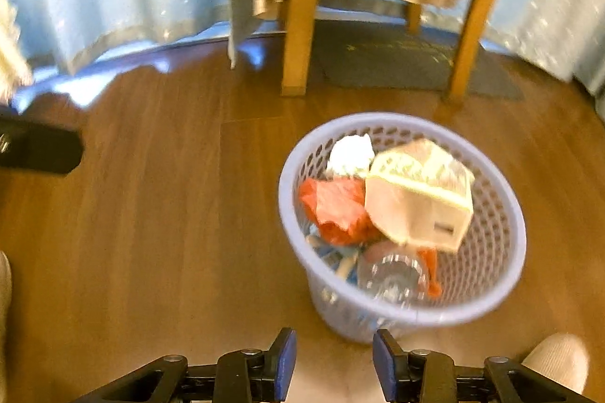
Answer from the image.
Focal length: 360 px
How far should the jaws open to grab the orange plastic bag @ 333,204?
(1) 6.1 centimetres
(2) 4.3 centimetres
(1) 6.1 centimetres
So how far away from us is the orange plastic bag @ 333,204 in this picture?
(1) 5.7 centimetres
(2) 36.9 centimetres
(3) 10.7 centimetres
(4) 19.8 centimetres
(2) 36.9 centimetres
